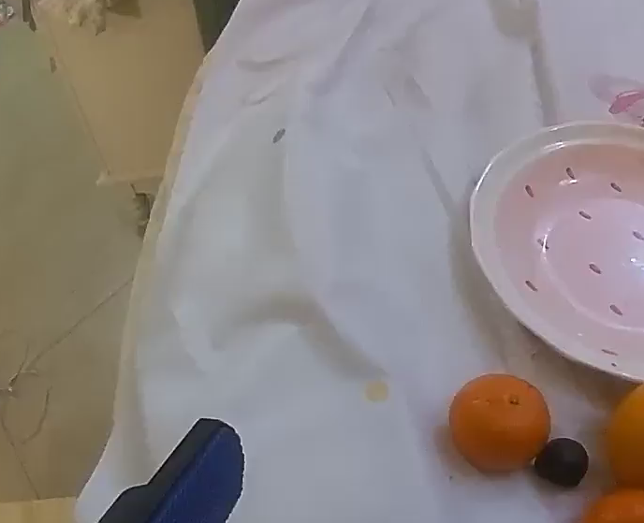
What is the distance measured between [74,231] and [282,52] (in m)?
0.902

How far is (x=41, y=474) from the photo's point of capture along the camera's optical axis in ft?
2.697

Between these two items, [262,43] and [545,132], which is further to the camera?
[262,43]

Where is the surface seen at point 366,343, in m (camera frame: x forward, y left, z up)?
(0.259, -0.020, -0.037)

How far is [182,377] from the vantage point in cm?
28.1

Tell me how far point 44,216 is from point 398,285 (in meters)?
1.177

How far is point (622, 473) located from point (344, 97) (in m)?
0.309

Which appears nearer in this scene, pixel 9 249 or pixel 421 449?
pixel 421 449

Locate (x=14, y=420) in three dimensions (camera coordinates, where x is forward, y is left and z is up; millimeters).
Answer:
(897, 565, -268)

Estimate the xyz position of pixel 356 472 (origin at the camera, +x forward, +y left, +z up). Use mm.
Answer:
(224, -11, -85)

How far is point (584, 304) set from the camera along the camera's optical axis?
11.43 inches

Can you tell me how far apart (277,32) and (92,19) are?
0.403 meters

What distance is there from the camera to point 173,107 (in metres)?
0.890

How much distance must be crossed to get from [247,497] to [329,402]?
0.181ft

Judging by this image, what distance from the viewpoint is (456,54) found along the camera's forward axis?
447 mm

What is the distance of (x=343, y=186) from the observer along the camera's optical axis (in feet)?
1.109

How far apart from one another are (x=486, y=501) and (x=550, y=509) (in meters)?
0.029

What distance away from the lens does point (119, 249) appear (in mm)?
1117

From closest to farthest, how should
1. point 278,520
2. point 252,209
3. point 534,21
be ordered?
point 278,520, point 252,209, point 534,21

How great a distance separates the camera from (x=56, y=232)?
1193mm

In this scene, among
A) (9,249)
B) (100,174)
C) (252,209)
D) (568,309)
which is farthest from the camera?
(9,249)

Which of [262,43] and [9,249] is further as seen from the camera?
[9,249]

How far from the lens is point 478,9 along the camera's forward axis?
1.630ft
